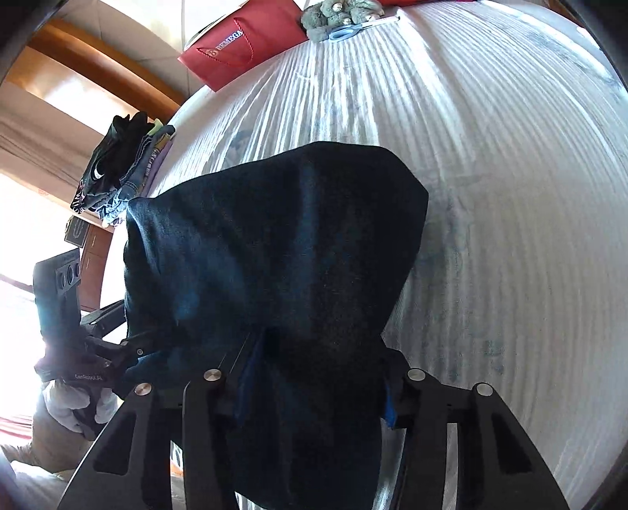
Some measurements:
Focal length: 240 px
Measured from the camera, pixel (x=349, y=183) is 125 mm away.
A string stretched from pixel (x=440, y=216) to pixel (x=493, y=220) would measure 34 mm.
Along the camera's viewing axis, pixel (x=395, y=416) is 66 mm out.
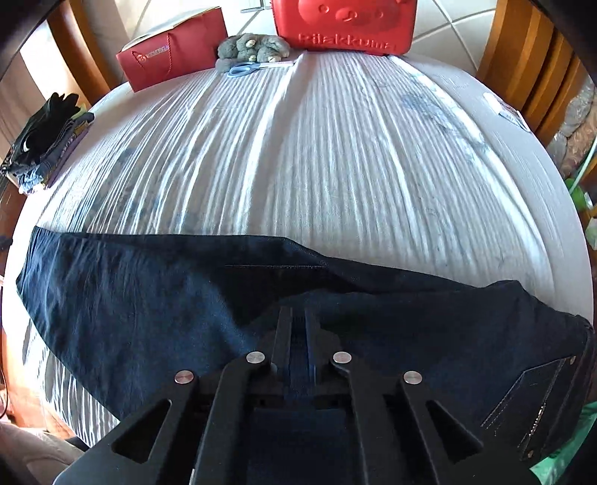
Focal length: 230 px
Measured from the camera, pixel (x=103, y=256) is 180 mm away.
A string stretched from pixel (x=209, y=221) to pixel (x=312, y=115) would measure 182 mm.
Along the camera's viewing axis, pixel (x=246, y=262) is 167 mm out.
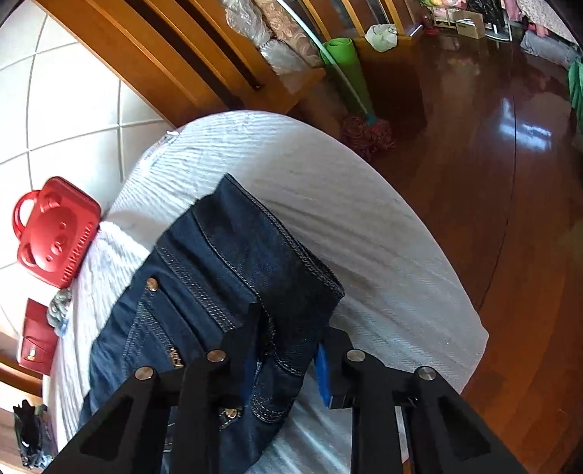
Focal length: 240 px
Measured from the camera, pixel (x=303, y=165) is 211 mm away.
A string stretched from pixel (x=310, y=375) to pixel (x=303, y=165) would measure 169 mm.
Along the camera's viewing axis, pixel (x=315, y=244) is 165 mm out.
